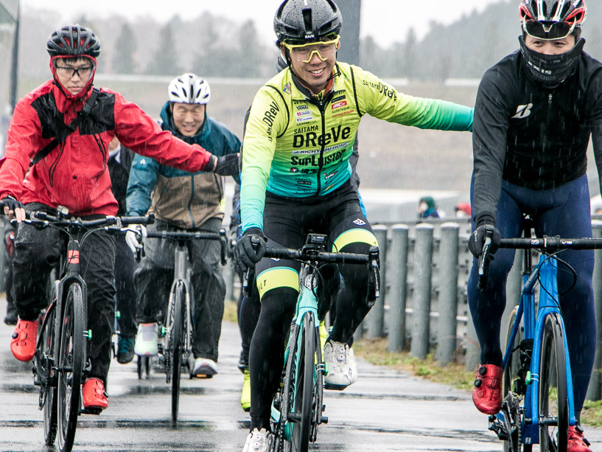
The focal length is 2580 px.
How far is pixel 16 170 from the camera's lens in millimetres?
13856

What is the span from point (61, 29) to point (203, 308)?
192 inches

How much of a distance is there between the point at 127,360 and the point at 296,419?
1170 centimetres

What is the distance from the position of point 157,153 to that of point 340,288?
256 centimetres

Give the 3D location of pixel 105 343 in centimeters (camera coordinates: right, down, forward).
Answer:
(-111, 66, 1455)

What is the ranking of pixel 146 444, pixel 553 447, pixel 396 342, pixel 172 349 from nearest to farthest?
pixel 553 447 → pixel 146 444 → pixel 172 349 → pixel 396 342

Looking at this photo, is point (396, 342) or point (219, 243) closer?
point (219, 243)

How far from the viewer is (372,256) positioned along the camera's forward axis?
11034 millimetres

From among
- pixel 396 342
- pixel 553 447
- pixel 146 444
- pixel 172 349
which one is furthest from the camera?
pixel 396 342

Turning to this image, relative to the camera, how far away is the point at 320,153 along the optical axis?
471 inches

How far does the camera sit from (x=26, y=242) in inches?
570

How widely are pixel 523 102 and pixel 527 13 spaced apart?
19.3 inches

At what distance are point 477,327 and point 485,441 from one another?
4029 millimetres

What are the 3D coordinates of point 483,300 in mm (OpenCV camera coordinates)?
(815, 333, 11569)

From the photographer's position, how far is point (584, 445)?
10.2 metres

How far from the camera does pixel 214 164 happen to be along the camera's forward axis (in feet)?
47.9

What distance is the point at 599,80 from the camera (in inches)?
437

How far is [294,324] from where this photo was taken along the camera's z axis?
1085cm

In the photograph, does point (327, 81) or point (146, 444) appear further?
point (146, 444)

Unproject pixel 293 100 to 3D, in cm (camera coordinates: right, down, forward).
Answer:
(-3, -57, 1174)

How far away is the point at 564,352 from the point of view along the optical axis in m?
10.1

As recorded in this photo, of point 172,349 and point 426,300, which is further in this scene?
point 426,300

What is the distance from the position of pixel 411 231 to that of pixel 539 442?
22.0m
